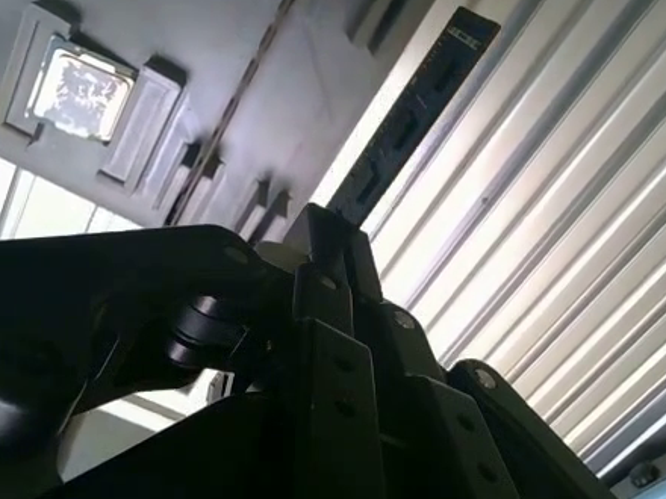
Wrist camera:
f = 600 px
Operator: I want to know how far the processor chip at <84, 89> is from the camera.
Robot: 24.2 centimeters.
Operator: Estimate the camera's range to the ribbed table at <612, 207>.
Robot: 29.4 centimeters.
Operator: whether pixel <353, 481> is farther from the viewer than the ram at <409, 117>
Robot: No.
Operator: Is pixel <90, 108> at a shallower depth than pixel <624, 362>?
Robot: Yes.
Operator: So how far is the ram at <409, 117> from the processor chip at <84, 89>?
Robot: 15.8 centimeters.
Operator: Are the camera and pixel <622, 0> separated by more than 10 centimeters?
Robot: Yes.
Operator: How much distance separates the camera from pixel <541, 307>?
Robot: 32.0 centimeters.
Operator: Camera distance of pixel <133, 174>?
Robot: 26.1 centimeters.
